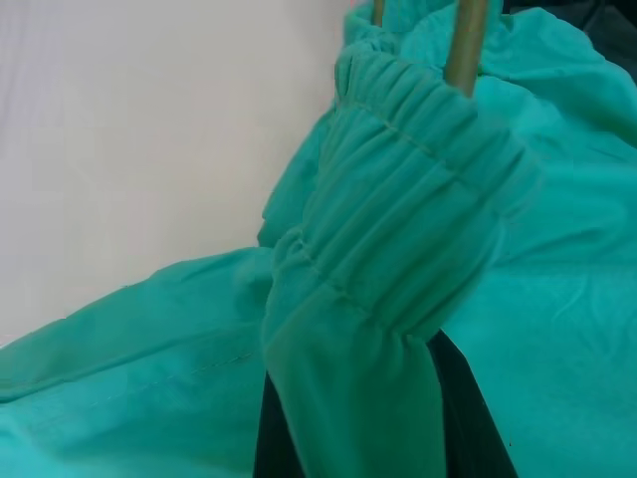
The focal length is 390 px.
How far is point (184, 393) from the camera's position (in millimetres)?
121

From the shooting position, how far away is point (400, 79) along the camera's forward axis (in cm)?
6.8

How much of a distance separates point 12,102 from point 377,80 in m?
0.361

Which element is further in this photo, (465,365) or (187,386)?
(187,386)

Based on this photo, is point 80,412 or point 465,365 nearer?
point 465,365

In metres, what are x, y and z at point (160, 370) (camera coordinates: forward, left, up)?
(0.124, 0.050, -0.041)

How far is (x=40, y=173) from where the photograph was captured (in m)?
0.265

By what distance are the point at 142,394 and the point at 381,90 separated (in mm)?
114

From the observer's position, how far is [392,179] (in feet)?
0.214

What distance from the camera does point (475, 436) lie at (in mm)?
60

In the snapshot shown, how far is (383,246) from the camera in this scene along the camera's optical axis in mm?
63

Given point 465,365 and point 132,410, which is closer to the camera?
point 465,365

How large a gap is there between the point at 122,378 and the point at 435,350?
10.7 cm

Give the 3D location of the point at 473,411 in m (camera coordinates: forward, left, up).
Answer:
(0.063, -0.025, -0.027)

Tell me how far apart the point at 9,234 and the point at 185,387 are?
0.657ft

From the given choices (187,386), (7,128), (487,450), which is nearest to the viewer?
(487,450)

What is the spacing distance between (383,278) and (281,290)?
18 millimetres

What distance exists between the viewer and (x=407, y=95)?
6.7 centimetres

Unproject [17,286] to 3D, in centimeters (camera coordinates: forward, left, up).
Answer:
(22.5, 17.6, -2.6)

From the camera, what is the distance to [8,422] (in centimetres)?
12.7

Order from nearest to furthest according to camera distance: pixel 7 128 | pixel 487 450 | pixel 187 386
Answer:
pixel 487 450, pixel 187 386, pixel 7 128

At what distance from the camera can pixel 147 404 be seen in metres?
0.122

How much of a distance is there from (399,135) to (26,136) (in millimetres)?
325
